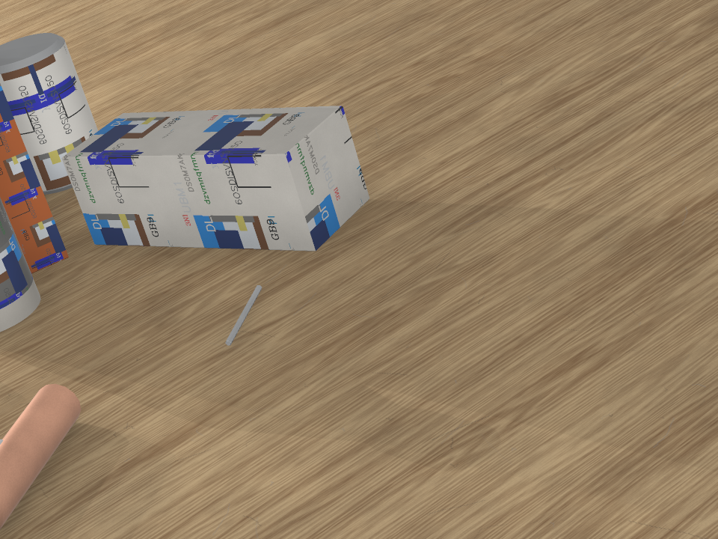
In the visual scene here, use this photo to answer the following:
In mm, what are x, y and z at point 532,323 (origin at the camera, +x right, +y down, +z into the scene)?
(95, 30, 850)

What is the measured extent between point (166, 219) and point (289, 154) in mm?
127

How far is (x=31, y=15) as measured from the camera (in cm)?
175.2

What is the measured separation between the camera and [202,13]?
1573mm

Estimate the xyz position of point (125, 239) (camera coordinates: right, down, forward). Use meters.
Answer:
(-0.164, -0.021, 1.092)

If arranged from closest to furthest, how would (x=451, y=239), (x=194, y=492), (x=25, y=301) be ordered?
(x=194, y=492)
(x=451, y=239)
(x=25, y=301)

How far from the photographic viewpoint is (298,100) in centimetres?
126.6

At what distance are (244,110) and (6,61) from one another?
9.18 inches

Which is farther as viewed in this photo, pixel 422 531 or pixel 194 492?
pixel 194 492

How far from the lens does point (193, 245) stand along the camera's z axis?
41.74 inches

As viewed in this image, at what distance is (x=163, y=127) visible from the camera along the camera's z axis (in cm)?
107.9

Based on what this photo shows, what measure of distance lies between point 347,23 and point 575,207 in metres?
0.510

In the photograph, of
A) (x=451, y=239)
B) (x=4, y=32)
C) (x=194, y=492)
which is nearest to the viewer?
(x=194, y=492)

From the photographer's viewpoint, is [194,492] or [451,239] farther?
[451,239]

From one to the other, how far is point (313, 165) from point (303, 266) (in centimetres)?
6.6

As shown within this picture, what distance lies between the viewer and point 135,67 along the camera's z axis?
1468mm

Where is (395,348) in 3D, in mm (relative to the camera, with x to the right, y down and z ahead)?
(20, 44, 866)

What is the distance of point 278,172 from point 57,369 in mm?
184

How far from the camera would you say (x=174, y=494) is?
79.4cm

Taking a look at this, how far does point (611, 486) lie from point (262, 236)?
1.260 feet

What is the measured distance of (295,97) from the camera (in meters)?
1.275

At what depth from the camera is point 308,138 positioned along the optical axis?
39.11 inches
